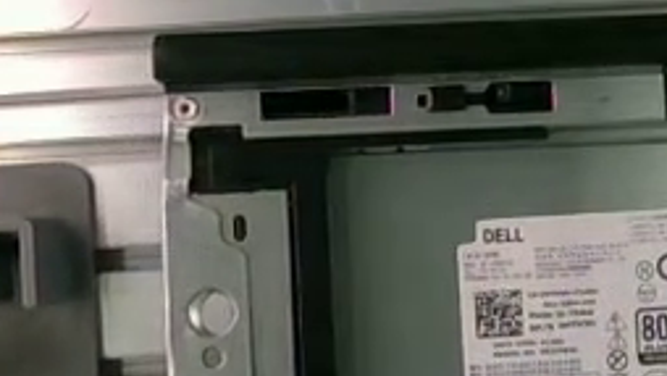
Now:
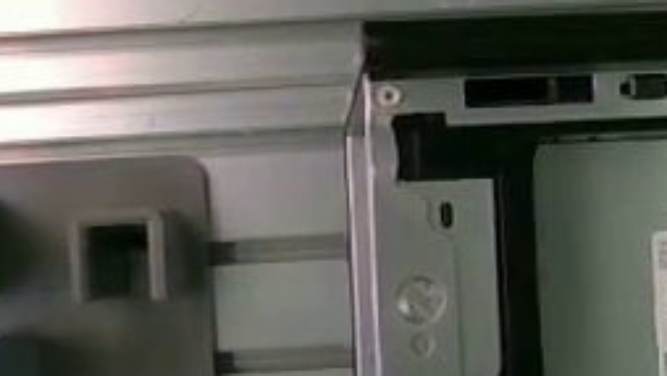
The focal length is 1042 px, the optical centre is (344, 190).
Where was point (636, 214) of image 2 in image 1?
[441, 226]
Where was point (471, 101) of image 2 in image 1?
[267, 113]
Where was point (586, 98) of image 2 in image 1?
[384, 110]
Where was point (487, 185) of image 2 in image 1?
[281, 197]
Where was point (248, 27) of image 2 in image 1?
[135, 34]
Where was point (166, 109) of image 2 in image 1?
[55, 116]
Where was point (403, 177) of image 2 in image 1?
[195, 190]
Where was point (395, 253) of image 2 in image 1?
[186, 266]
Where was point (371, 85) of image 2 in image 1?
[167, 97]
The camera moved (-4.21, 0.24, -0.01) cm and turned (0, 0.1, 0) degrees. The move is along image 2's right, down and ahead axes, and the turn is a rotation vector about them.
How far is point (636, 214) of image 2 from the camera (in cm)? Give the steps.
Match in image 1: (441, 226)
Lens distortion: small
Corrected for the turn = (441, 226) rotated by (0, -0.1, 0) degrees = (439, 226)
Parallax in x = 439 - 636 = -197 px
Pixels from centre = 439 - 344 = 95 px
Depth = (focal length × move right - pixels from centre × move ahead) / parallax = (1042 × (-4.21) - 95 × (-0.01)) / (-197) = (-4386.82 - (-0.95)) / (-197) = -4385.87 / (-197) = 22.3 cm
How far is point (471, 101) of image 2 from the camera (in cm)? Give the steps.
Match in image 1: (267, 113)
Lens distortion: small
Corrected for the turn = (267, 113) rotated by (0, -0.1, 0) degrees = (265, 113)
Parallax in x = 265 - 471 = -206 px
Pixels from centre = 265 - 344 = -79 px
Depth = (focal length × move right - pixels from centre × move ahead) / parallax = (1042 × (-4.21) - (-79) × (-0.01)) / (-206) = (-4386.82 - 0.79) / (-206) = -4387.61 / (-206) = 21.3 cm
